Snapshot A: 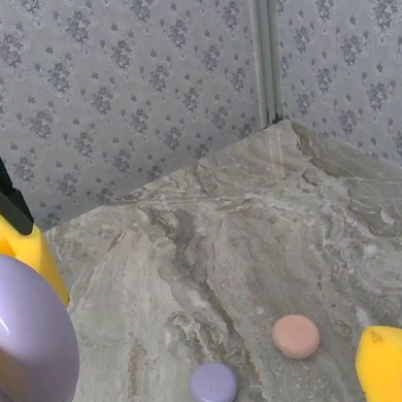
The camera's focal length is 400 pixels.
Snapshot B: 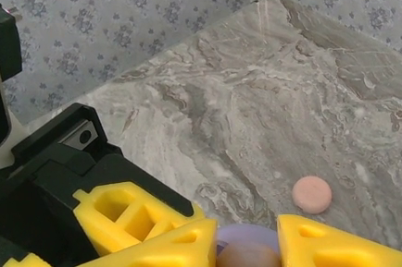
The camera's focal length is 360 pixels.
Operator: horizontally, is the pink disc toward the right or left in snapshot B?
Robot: right
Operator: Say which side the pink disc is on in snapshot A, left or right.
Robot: right
